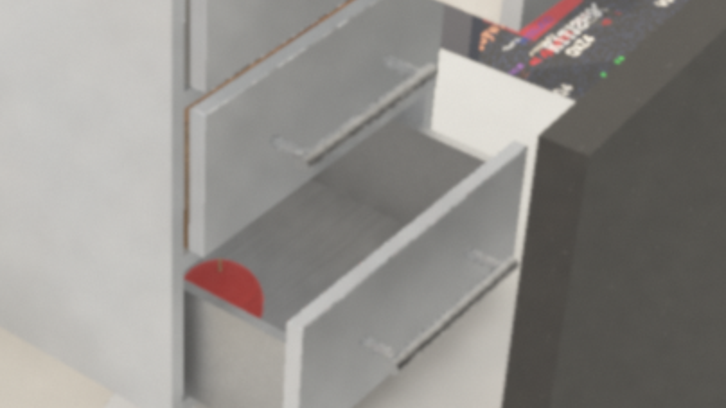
[request] What distance is pixel (200, 153) from the camera at?
[reply] ~1.19 m.
[request] Pixel (444, 60) farther than pixel (81, 292) by?
[reply] ~0.39 m.
[request] I'm wondering how far pixel (336, 252) is from pixel (444, 60).
[reply] ~0.31 m.
[request] How far is pixel (209, 405) from me, looking through this camera?
[reply] ~1.31 m.
[request] what's the real distance pixel (200, 153) to pixel (480, 315)
[reply] ~0.31 m.
